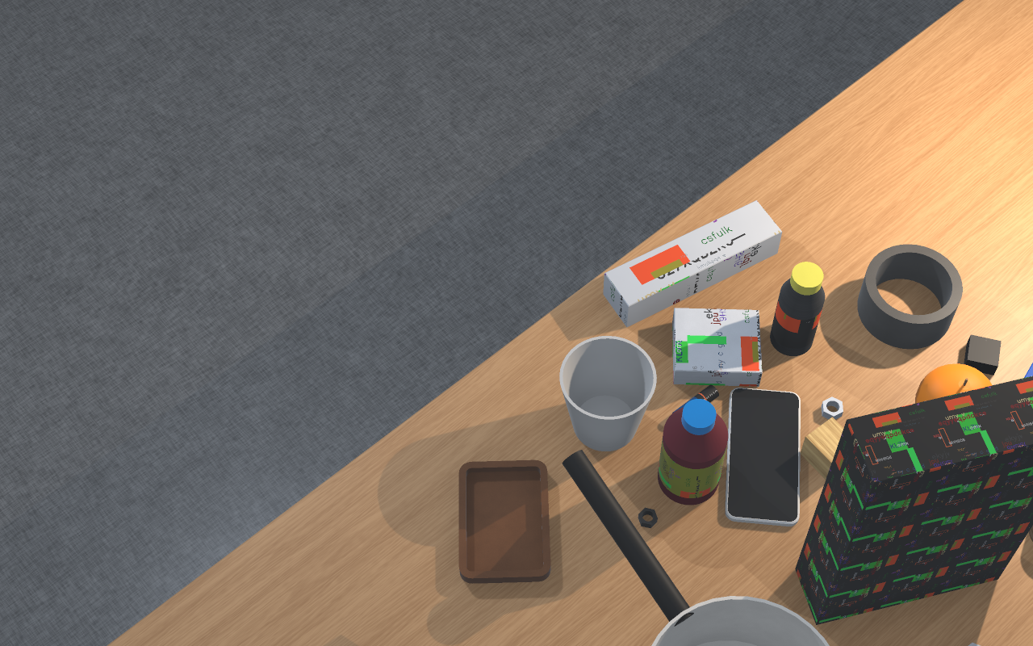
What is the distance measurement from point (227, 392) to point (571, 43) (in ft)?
3.266

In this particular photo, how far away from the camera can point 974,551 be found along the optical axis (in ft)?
4.280

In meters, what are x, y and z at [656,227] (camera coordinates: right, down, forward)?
(0.255, -0.174, 2.738)

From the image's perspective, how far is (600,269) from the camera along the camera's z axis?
2.691 m

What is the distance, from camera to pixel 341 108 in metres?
2.904

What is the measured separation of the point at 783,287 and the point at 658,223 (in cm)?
128.8

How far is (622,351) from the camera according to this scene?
144.0 centimetres

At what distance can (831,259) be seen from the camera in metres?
1.583

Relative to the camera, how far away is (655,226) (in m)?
2.739

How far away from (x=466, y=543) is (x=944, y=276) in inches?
21.91

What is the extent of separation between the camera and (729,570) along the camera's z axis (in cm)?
139.7

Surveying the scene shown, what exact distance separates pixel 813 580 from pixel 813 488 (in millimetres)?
124

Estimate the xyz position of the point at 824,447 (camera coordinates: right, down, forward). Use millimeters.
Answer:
(292, 118, 1424)

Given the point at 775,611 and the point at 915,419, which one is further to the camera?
the point at 775,611

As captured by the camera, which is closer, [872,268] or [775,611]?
[775,611]

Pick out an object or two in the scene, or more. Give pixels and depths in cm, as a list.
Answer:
- cup (607, 390): 148.9 cm

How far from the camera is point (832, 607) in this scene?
1336 mm

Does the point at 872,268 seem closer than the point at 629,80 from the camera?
Yes
